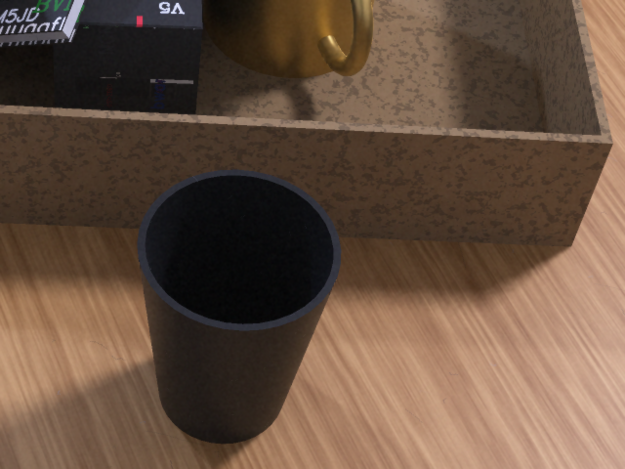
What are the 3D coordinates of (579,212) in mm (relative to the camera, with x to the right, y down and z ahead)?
(127, -10, 705)

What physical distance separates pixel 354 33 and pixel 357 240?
0.325 ft

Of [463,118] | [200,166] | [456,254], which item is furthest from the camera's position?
[463,118]

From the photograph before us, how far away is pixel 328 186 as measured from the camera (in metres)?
0.683

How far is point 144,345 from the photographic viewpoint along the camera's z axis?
26.00 inches

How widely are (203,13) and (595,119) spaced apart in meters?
0.226

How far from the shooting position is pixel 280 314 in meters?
0.637

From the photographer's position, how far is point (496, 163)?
675mm

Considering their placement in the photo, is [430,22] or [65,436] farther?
[430,22]

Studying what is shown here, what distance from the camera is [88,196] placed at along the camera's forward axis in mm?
682

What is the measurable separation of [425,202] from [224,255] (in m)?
0.115

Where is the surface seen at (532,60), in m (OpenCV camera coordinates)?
(0.118, -0.093, 0.795)

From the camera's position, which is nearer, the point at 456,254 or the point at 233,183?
the point at 233,183

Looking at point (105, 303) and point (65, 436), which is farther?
point (105, 303)

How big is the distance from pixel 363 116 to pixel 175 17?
0.129 meters

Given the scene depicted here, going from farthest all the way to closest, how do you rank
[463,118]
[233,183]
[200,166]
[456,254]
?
[463,118]
[456,254]
[200,166]
[233,183]

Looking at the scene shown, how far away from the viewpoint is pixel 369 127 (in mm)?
656

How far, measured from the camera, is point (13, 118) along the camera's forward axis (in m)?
0.639

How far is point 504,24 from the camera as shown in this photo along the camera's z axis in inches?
32.13

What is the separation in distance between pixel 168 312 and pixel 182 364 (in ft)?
0.116

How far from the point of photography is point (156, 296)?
0.557 meters

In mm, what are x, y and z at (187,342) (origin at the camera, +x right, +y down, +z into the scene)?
(-48, 41, 566)
